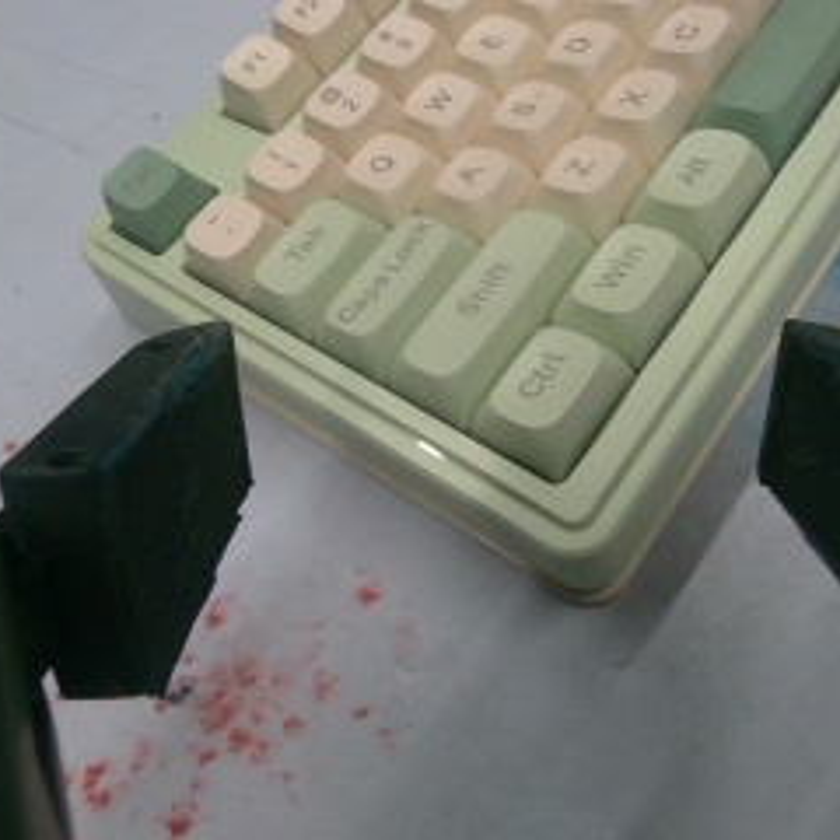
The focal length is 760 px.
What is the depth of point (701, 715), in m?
0.12
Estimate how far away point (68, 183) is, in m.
0.24
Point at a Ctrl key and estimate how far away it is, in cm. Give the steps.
Pixel: (544, 376)
Edges: (514, 458), (591, 341)
Size in the image = √((591 - 514)² + (458 - 341)²) = 140 px
Real size ≈ 2.2 cm
Distance = focal length × real size / size in the image = 760 × 2.2 / 140 = 11.9 cm
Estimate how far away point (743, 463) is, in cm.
13.3
